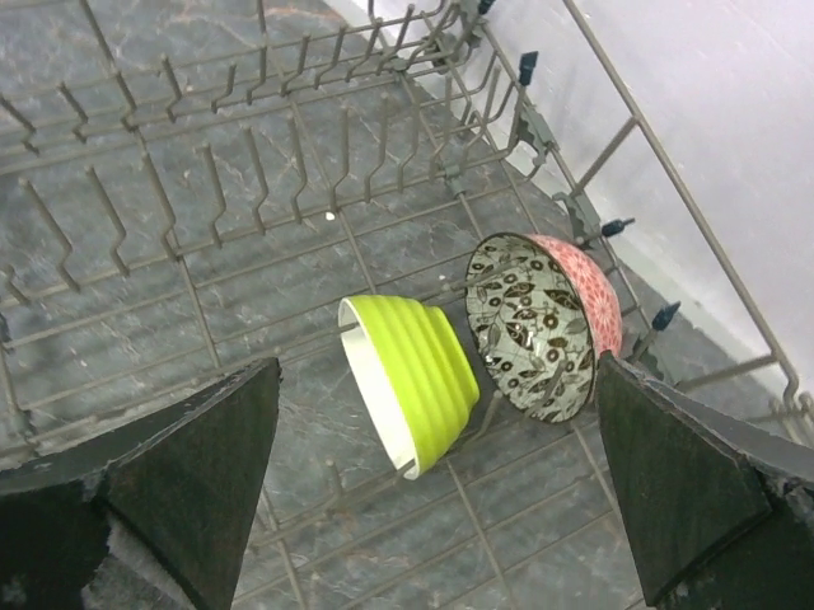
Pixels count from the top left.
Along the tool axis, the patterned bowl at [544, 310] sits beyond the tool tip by 5.9 in.
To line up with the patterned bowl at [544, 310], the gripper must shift right.
